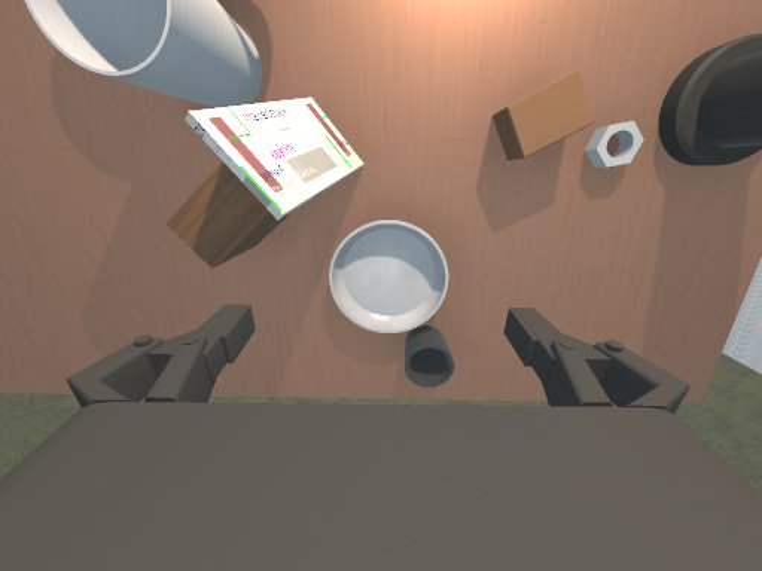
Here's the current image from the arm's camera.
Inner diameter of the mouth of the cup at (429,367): 4.3 centimeters
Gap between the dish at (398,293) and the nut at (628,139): 14.9 centimeters
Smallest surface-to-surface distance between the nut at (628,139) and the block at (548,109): 2.2 centimeters
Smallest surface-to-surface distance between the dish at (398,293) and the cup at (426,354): 1.2 centimeters
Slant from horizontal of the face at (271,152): 68 degrees
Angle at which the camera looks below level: 70 degrees
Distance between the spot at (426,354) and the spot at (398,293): 7.9 centimeters
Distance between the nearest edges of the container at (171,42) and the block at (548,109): 19.5 centimeters
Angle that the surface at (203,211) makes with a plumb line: 90 degrees
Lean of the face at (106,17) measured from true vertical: 2 degrees
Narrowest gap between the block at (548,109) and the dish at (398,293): 9.3 centimeters
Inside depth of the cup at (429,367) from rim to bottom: 3.8 centimeters
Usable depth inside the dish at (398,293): 1.9 centimeters
